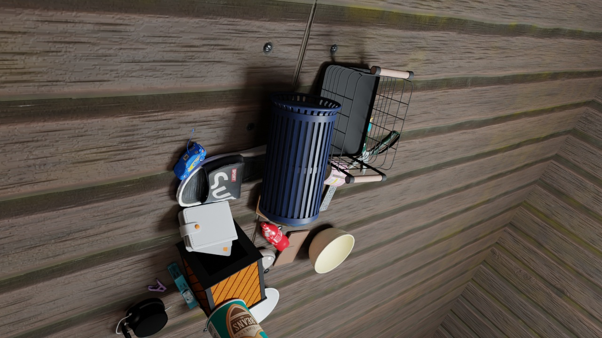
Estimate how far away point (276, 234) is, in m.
1.095
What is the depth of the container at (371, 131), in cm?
92.5
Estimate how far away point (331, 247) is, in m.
1.257
